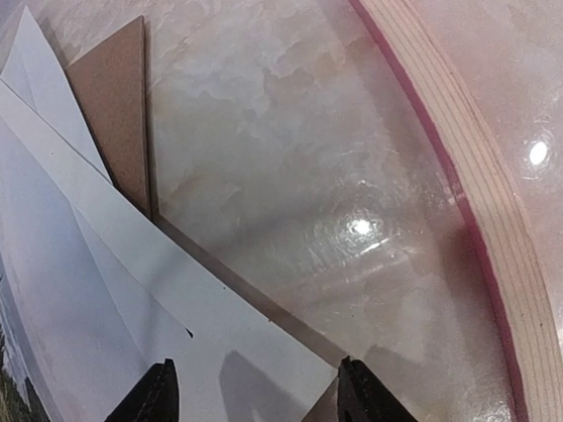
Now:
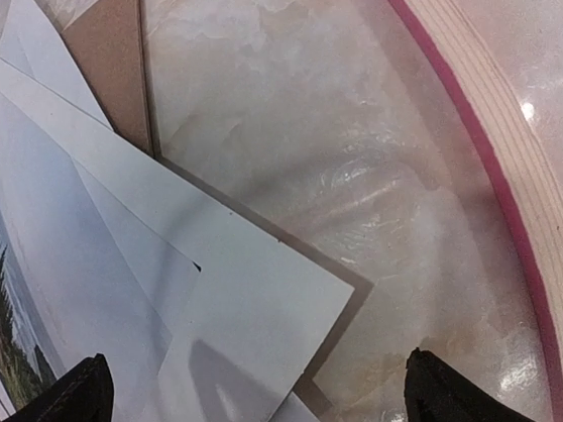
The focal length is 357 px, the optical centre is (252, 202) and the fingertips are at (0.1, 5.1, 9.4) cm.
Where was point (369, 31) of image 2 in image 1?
[374, 108]
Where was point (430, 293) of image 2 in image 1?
[412, 371]
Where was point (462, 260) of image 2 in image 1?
[446, 344]
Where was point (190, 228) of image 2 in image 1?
[183, 293]
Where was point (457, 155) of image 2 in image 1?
[450, 243]
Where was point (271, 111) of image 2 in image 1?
[271, 182]
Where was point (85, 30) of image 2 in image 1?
[89, 71]
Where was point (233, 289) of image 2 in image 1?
[222, 356]
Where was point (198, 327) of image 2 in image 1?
[186, 390]
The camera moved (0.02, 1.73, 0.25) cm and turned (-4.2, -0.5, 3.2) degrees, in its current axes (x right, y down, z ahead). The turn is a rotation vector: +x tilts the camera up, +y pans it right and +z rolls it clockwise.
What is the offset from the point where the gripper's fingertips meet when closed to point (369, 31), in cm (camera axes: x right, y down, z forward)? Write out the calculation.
Match in image 1: (374, 108)
Lens distortion: too large to triangulate
Estimated depth: about 11.8 cm
Right of the camera: about 4.4 cm
Down from the camera: about -6.4 cm
Offset = (right, down, depth) - fingertips = (4.4, -6.4, 11.8) - (0.1, 5.1, 9.4) = (4.3, -11.5, 2.4) cm
Between the fingers? no
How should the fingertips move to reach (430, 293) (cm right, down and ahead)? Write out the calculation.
Match in image 1: (412, 371)
Lens distortion: too large to triangulate
Estimated depth: about 10.5 cm
Right of the camera: about 5.9 cm
Down from the camera: about 3.0 cm
Offset = (right, down, depth) - fingertips = (5.9, 3.0, 10.5) - (0.1, 5.1, 9.4) = (5.8, -2.1, 1.1) cm
Between the fingers? no
